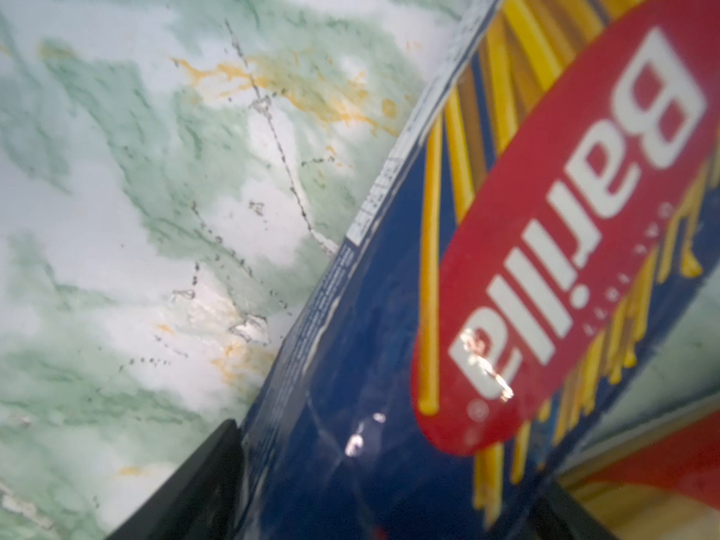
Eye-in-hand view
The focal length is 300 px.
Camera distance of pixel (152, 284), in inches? ~3.8 inches.
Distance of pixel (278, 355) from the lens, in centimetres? ~9.6 centimetres.
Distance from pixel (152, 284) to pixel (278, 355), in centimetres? ~4.6 centimetres.
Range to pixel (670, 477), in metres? ~0.091 metres.
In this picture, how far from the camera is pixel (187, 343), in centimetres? ~10.0 centimetres.
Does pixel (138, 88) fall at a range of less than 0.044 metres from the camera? No.
